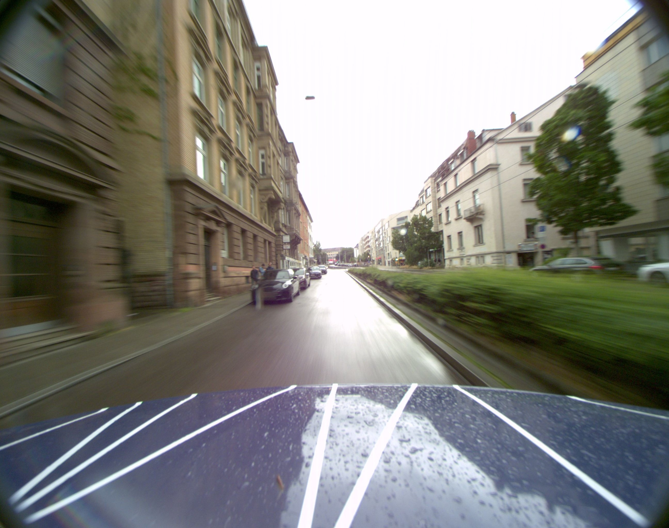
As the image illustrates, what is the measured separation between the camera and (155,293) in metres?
8.74

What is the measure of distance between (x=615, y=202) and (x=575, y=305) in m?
20.3

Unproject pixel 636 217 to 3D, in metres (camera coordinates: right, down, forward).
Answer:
(20.48, -3.37, 15.98)

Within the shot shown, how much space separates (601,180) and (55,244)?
26.4 m

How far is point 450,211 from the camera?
117 feet

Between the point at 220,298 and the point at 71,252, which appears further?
the point at 220,298

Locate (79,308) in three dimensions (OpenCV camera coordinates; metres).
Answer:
(-5.51, 0.90, 5.05)

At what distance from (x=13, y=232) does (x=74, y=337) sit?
2.30 m

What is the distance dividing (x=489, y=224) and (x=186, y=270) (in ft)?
94.5

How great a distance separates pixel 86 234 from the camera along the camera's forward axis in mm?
5213

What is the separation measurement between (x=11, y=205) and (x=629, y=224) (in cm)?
2963

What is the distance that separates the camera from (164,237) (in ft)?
28.8

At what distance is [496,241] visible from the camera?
25.1 m

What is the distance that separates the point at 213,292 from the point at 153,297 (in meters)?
2.48

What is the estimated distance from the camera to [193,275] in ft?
30.0

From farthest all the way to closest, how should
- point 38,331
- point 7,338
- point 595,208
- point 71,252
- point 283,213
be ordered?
point 283,213 > point 595,208 > point 71,252 > point 38,331 > point 7,338

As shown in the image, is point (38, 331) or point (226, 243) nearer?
point (38, 331)

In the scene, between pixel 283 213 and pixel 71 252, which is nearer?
pixel 71 252

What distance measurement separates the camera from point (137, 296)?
28.6 ft

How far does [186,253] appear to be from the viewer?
8905mm

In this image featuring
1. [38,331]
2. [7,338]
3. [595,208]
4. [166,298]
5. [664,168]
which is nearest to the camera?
[7,338]

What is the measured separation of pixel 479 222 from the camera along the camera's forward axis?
27.8 metres

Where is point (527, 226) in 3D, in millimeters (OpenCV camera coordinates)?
(20286, -4265, 24898)
